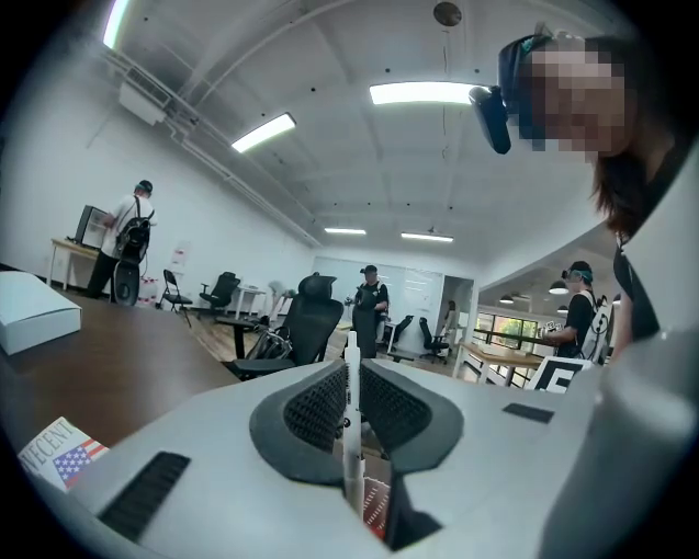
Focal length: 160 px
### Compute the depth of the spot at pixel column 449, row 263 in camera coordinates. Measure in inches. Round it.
Around 172 in.

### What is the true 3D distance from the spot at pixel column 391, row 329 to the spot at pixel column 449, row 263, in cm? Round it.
approx 257 cm

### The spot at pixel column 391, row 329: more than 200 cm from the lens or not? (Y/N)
Y

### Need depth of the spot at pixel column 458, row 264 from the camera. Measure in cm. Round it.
That's 426 cm.

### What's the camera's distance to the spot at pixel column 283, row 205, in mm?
4077 mm.

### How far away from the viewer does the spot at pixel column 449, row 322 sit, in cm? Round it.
Close to 410 cm.

